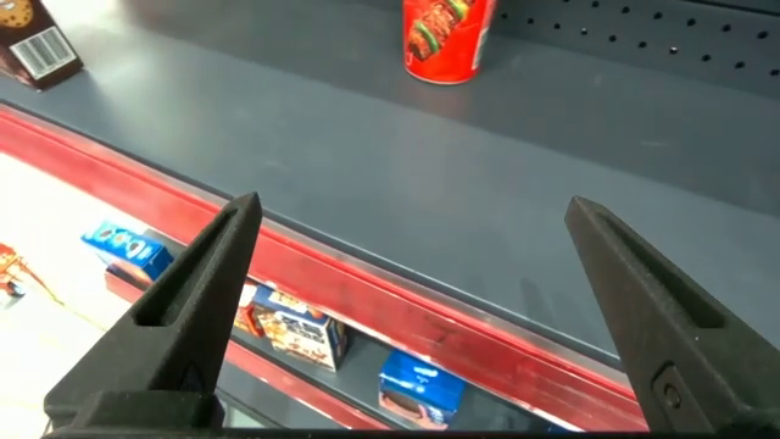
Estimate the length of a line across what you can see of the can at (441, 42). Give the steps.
Physical size ≈ 6.3 cm
Opposite edges: (404, 42), (484, 42)
Size in pixels = 484 − 404 = 80 px
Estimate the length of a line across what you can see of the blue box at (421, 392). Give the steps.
Physical size ≈ 9.5 cm
Opposite edges: (380, 372), (456, 410)
Size in pixels = √((456 − 380)² + (410 − 372)²) = 85 px
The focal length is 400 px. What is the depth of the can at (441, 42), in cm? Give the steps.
Distance = focal length × physical size ÷ size in pixels = 400 × 6.3 ÷ 80 = 31.5 cm
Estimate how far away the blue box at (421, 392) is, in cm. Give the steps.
Distance = focal length × physical size ÷ size in pixels = 400 × 9.5 ÷ 85 = 44.7 cm
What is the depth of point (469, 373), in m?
0.22
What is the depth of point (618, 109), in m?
0.31
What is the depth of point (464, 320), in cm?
20.5
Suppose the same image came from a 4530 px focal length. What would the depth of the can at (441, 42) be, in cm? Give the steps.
Distance = focal length × physical size ÷ size in pixels = 4530 × 6.3 ÷ 80 = 356.7 cm
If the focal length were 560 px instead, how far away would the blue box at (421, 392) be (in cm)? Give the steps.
Distance = focal length × physical size ÷ size in pixels = 560 × 9.5 ÷ 85 = 62.6 cm
